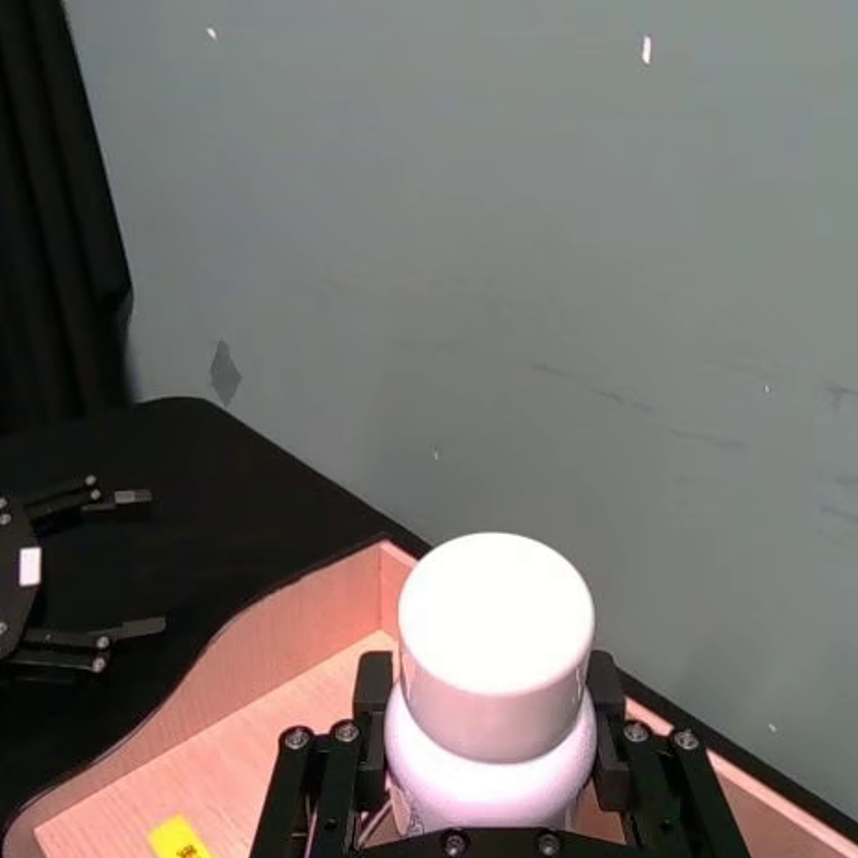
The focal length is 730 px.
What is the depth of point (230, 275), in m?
0.731
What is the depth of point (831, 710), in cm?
39.2
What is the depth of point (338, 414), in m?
0.667
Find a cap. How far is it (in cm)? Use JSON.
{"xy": [495, 630], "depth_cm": 12.1}
